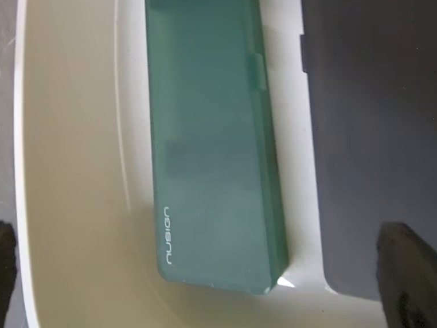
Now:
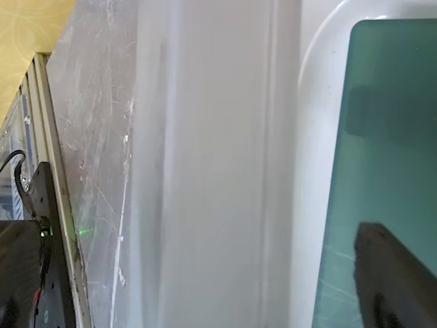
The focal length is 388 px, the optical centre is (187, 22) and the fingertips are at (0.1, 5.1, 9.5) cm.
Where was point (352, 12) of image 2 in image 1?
out of view
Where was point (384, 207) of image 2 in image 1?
[180, 51]
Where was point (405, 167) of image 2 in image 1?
[188, 16]
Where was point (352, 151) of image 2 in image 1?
[157, 23]
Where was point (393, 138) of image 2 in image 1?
[178, 3]
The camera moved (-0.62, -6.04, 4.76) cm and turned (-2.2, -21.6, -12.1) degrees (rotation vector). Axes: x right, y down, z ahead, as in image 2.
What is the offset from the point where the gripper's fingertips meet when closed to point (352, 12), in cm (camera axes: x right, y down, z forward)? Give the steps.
Match in image 1: out of view, so can't triangulate
Estimated depth ≈ 22.1 cm
Right of the camera = (x - centre x) * depth / focal length = (352 - 187) * 22.1 / 388 = 9.4 cm
Down from the camera = (y - centre y) * depth / focal length = (12 - 22) * 22.1 / 388 = -0.6 cm
From the fingertips = (right, down, depth) - fingertips = (9.4, -0.6, 22.1) - (0.1, 5.1, 9.5) = (9.3, -5.7, 12.6) cm
Between the fingers? no
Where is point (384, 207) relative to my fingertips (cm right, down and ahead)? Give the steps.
Match in image 1: (180, 51)
Lens distortion: small
Without the rotation = (180, 51) rotated by (2.2, 21.6, 12.1) degrees = (326, 51)
Disparity in y = 51 - 207 = -156 px
Pixels from centre = 51 - 22 = 29 px
Depth = (focal length * move down - pixels from centre * move ahead) / disparity = (388 * (-6.04) - 29 * 4.76) / (-156) = (-2343.52 - 138.04) / (-156) = -2481.56 / (-156) = 15.9 cm
Right of the camera ≈ 8.1 cm
Down from the camera ≈ 7.1 cm
From the fingertips = (right, down, depth) - fingertips = (8.1, 7.1, 15.9) - (0.1, 5.1, 9.5) = (8.0, 2.0, 6.4) cm
Between the fingers? no
